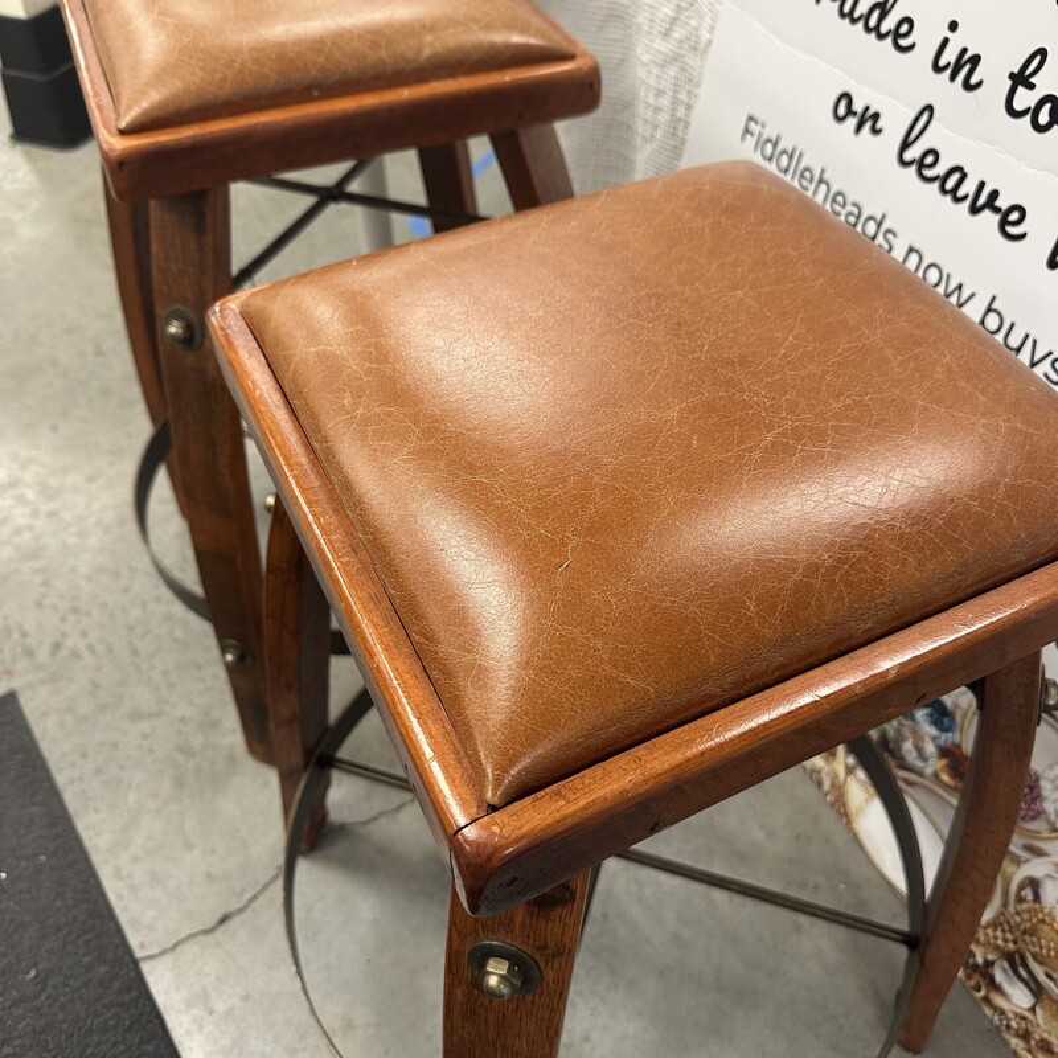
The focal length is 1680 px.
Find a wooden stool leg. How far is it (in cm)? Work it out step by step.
Pixel: (213, 441)
Opposite edges: (177, 199), (253, 754)
Size in pixels = √((253 − 177)² + (754 − 199)²) = 560 px
Physical size ≈ 44.3 cm
Distance = focal length × physical size ÷ size in pixels = 1680 × 44.3 ÷ 560 = 132.9 cm
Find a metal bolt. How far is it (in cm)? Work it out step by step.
Pixel: (503, 970)
Opposite edges: (467, 955), (540, 984)
Size in pixels = √((540 − 467)² + (984 − 955)²) = 79 px
Physical size ≈ 4.5 cm
Distance = focal length × physical size ÷ size in pixels = 1680 × 4.5 ÷ 79 = 95.7 cm
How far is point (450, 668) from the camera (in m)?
0.884
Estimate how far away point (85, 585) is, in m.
1.782
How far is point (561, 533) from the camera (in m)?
0.908
